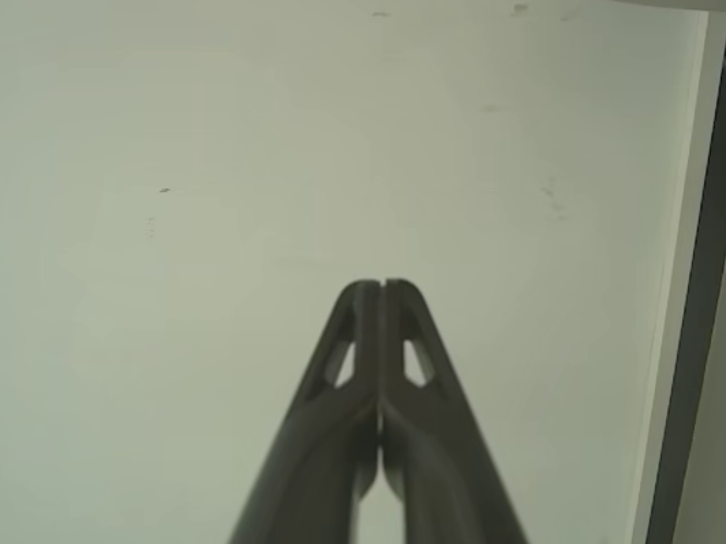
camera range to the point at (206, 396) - 0.73 m
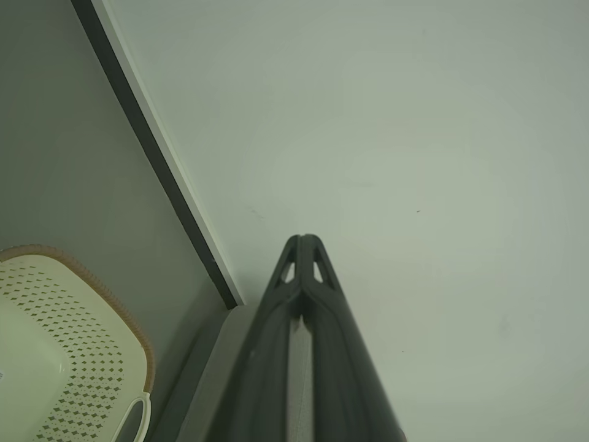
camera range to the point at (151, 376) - 0.43 m
